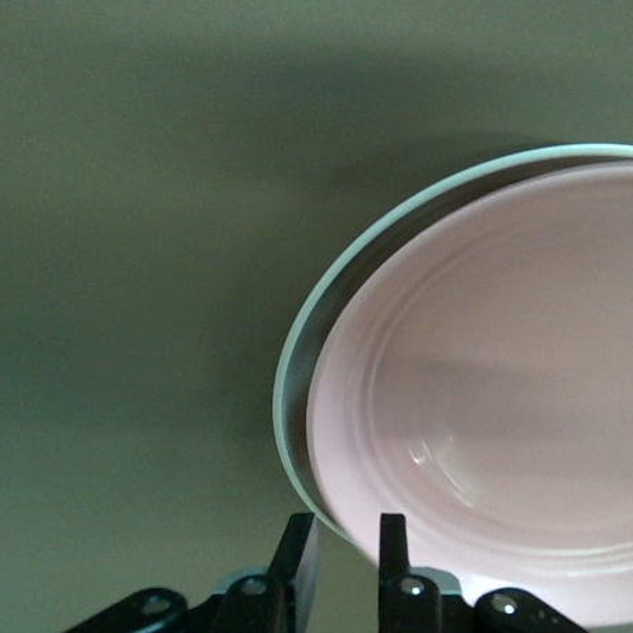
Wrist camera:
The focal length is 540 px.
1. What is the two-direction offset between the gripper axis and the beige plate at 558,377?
3.3 inches right; 1.6 inches up
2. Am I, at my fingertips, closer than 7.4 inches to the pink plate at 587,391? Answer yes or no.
Yes
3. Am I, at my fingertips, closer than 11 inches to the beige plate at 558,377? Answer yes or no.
Yes
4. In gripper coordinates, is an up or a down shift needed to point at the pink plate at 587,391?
Up
